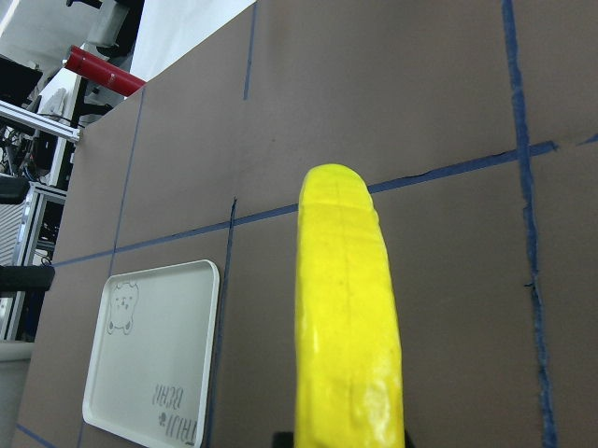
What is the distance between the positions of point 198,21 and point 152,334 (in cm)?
81.8

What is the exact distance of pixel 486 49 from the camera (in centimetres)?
41.2

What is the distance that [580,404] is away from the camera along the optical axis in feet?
0.967

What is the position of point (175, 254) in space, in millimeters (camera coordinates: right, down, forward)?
(-211, 54, 729)

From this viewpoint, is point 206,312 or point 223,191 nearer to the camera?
point 206,312

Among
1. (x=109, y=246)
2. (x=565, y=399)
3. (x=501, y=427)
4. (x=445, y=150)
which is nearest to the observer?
(x=565, y=399)

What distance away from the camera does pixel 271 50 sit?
0.676 m

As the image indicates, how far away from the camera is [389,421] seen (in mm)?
99

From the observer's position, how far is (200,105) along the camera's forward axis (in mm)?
796

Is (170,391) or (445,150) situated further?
(170,391)

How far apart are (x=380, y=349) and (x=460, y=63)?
0.396 metres

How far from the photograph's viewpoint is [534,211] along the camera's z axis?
0.346 metres

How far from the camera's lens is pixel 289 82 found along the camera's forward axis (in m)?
0.623

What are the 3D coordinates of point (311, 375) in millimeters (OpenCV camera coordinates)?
(3, 37, 105)

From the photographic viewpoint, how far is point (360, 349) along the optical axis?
0.108 metres

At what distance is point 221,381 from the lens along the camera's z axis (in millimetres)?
563

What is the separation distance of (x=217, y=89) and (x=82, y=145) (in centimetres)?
68.2

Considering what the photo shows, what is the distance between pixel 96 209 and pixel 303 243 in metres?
1.034

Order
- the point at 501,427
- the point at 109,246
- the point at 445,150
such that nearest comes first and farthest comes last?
the point at 501,427, the point at 445,150, the point at 109,246

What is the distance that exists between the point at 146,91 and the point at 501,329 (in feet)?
3.040

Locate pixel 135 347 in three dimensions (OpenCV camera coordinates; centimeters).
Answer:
(-28.3, 21.5, 74.2)

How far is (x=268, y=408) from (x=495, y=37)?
1.494ft

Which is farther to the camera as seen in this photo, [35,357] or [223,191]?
[35,357]
